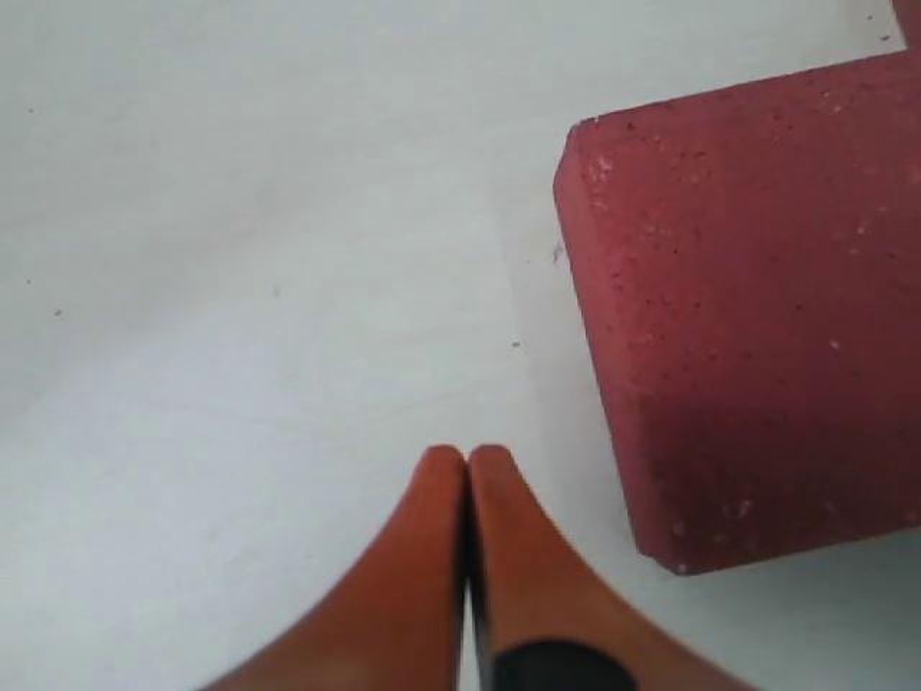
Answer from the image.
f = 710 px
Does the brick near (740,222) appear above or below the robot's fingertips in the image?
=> above
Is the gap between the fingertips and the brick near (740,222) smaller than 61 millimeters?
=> nope
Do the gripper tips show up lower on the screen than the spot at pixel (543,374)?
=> yep
